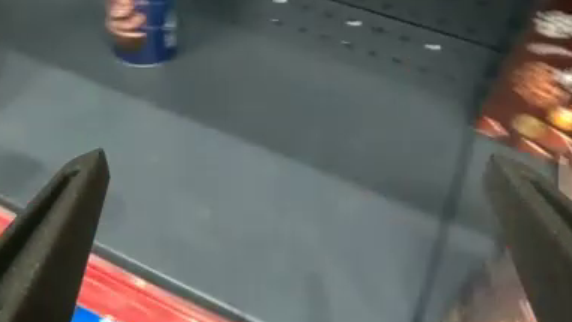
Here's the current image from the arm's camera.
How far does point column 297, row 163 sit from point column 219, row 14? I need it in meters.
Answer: About 0.207 meters.
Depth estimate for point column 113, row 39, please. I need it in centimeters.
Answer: 43.9 centimeters or so.
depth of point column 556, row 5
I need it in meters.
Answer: Estimated at 0.339 meters.
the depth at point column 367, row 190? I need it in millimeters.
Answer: The camera is 375 millimeters from point column 367, row 190.
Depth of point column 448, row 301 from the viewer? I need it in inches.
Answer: It's roughly 12.6 inches from the lens.
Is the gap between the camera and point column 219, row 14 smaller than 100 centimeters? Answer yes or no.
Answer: yes
